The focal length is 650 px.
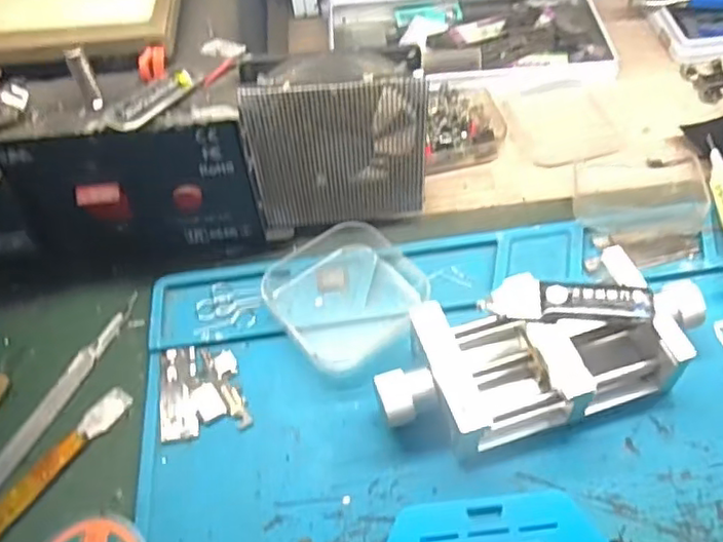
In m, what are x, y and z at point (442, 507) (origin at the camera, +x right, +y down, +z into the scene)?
(0.028, 0.082, 0.223)

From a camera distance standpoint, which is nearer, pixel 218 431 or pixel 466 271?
pixel 218 431

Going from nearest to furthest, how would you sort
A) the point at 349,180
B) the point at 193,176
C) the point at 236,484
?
the point at 236,484 → the point at 193,176 → the point at 349,180

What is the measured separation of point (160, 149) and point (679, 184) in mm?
258

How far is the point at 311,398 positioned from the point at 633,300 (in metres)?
0.14

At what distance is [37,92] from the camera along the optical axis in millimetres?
273

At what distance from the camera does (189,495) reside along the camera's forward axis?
25.4cm

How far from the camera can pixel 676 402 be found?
0.26 meters

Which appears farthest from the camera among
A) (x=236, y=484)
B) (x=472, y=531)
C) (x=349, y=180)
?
(x=349, y=180)

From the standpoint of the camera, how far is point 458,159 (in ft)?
1.18

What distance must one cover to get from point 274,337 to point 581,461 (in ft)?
0.46

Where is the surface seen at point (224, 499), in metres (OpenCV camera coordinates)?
(-0.053, 0.088, 0.252)

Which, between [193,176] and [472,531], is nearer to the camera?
[472,531]

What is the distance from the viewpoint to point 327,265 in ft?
1.03

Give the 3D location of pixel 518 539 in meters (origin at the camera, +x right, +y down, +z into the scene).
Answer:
(0.053, 0.090, 0.215)

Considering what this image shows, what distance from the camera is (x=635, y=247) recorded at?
312 mm

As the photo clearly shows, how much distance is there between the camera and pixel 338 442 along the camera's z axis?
264 mm

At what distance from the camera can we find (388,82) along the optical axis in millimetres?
268

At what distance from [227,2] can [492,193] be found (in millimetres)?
165

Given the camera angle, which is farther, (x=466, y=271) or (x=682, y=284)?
(x=466, y=271)

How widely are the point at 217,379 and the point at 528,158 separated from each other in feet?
0.68

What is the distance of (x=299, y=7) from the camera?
0.45 meters

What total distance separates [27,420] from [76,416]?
20mm
